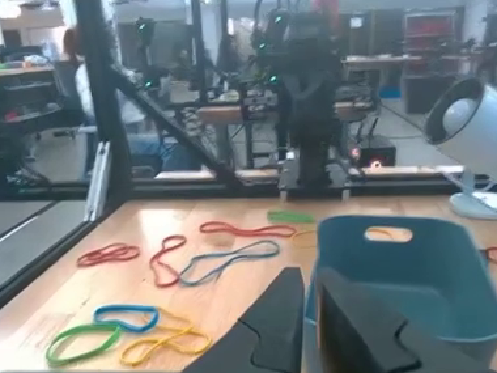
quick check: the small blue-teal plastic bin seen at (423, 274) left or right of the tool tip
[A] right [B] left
[A] right
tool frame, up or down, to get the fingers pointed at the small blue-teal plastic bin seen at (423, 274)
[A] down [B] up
[A] down
